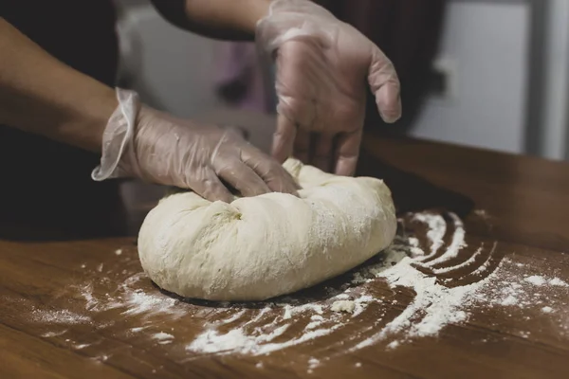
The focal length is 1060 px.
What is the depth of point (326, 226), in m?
0.982
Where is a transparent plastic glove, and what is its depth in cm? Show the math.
Pixel: (185, 153)
Edges: (105, 133), (295, 184)
Span in the image = sqrt((295 - 105)^2 + (184 - 133)^2) = 197 px
Physical span ≈ 19.5 cm
Distance from the camera = focal length * physical span / span in the image = 1060 * 19.5 / 197 = 104.9 cm
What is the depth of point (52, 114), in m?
1.063
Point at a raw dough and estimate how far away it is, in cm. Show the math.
Pixel: (266, 238)
Edges: (140, 261), (394, 213)
Span in the image = sqrt((394 - 140)^2 + (261 - 213)^2) = 258 px
Physical span ≈ 23.7 cm
Distance from the camera = focal length * physical span / span in the image = 1060 * 23.7 / 258 = 97.4 cm
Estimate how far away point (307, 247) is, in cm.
96.6
